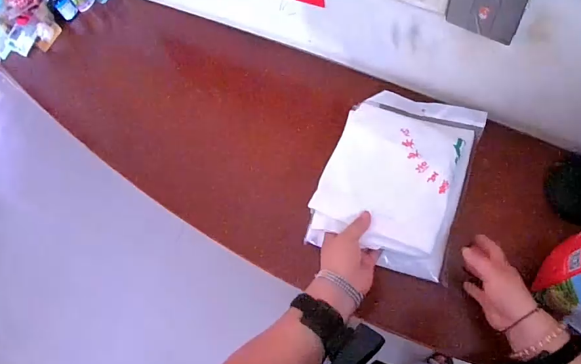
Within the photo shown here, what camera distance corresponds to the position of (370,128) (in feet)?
1.872

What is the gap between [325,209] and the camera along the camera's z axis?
536mm

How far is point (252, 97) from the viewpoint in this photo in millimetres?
805

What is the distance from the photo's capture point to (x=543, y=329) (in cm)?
35.3

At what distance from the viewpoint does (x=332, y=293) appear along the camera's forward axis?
0.443m

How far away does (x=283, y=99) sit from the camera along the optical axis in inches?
30.84

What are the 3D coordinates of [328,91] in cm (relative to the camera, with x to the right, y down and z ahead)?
(7.0, -16.9, 74.5)

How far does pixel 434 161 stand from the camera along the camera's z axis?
52.7 centimetres

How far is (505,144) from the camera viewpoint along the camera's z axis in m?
0.578

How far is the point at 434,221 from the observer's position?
505 mm
